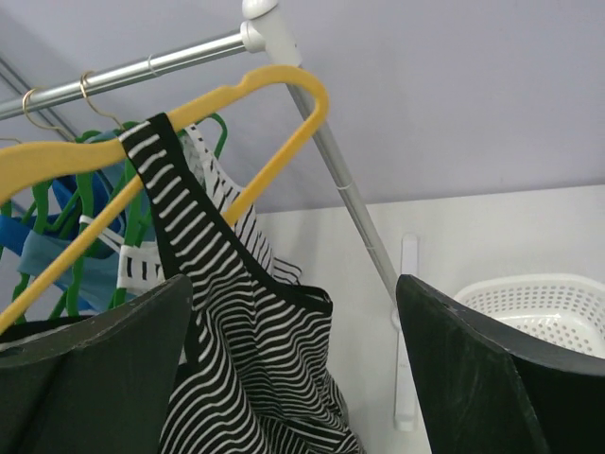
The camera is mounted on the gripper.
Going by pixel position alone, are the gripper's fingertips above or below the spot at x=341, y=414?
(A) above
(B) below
(A)
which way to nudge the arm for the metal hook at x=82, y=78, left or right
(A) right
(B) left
(B)
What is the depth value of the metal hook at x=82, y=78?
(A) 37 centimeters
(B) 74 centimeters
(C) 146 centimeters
(A)
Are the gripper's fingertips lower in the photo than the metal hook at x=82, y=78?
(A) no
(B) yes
(B)
